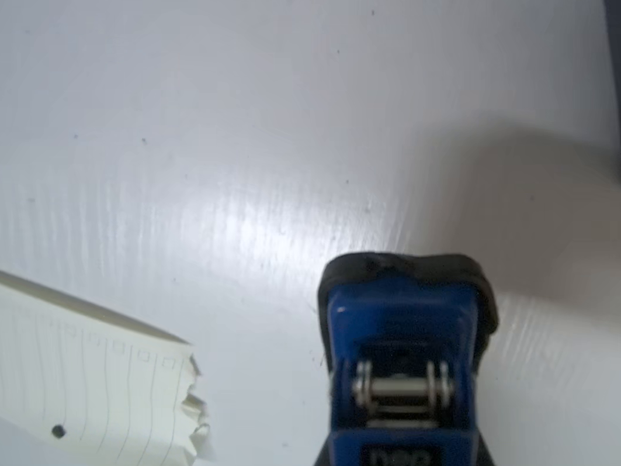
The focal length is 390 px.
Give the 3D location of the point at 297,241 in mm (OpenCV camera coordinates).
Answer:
(-3, 3, 142)

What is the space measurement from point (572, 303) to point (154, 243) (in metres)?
0.152

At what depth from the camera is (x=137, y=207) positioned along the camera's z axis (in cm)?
15.7

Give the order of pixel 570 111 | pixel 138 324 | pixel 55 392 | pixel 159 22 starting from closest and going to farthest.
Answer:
1. pixel 570 111
2. pixel 159 22
3. pixel 138 324
4. pixel 55 392

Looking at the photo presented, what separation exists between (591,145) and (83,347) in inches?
8.07

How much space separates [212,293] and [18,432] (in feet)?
0.419

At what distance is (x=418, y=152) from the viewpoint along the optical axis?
12.1cm

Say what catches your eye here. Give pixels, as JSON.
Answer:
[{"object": "stapler", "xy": [401, 322]}]

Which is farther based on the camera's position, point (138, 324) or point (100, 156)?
point (138, 324)

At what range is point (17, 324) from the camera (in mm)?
192

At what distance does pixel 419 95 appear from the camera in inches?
4.55

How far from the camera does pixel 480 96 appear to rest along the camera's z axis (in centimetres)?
11.0

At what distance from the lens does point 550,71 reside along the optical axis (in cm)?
10.2

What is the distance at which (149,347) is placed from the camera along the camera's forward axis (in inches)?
6.96

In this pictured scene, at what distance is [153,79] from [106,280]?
3.00 inches

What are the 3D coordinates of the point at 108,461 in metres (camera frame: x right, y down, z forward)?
(-0.089, 0.098, 0.206)

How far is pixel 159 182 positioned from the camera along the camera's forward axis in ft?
0.495
